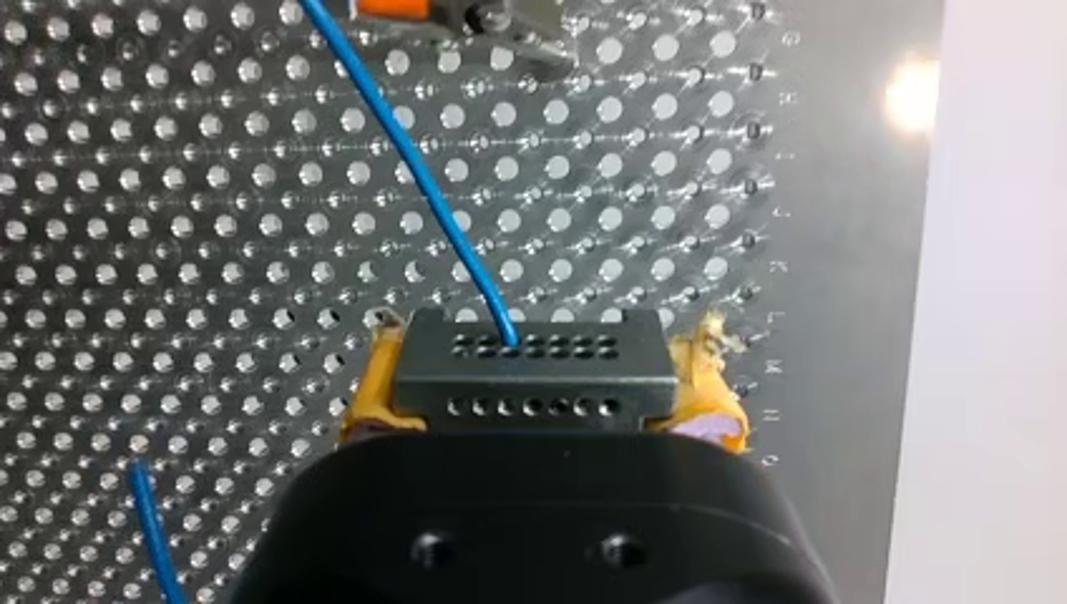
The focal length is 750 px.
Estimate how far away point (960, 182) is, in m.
0.279
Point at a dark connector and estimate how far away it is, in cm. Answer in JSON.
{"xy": [529, 388], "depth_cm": 11.6}
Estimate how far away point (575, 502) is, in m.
0.078
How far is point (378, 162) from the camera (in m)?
0.300
